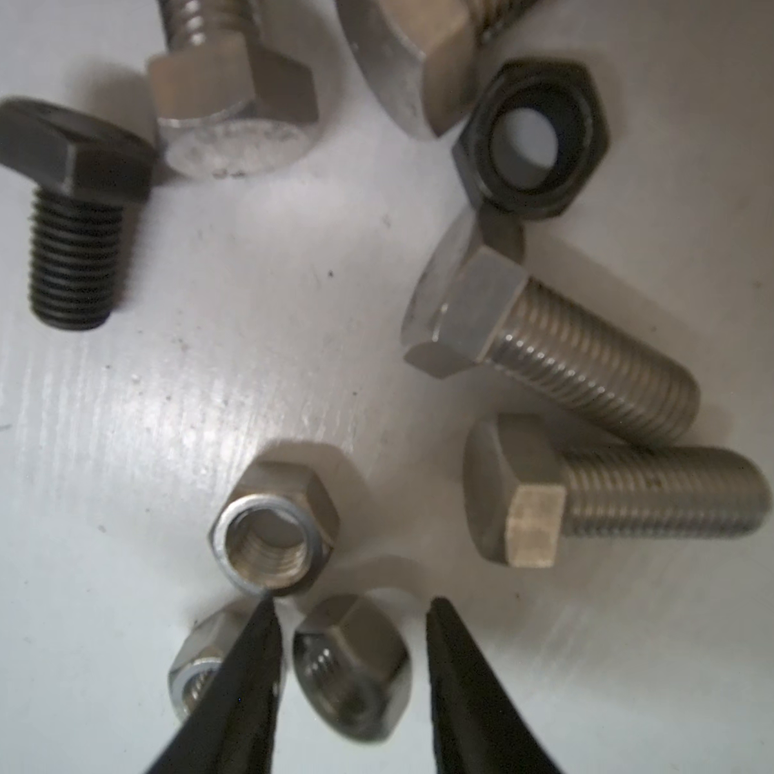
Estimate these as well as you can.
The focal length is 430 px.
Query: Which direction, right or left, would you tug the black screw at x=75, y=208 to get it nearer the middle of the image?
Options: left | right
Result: right
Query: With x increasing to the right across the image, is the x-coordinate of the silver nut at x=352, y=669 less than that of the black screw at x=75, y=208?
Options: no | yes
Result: no
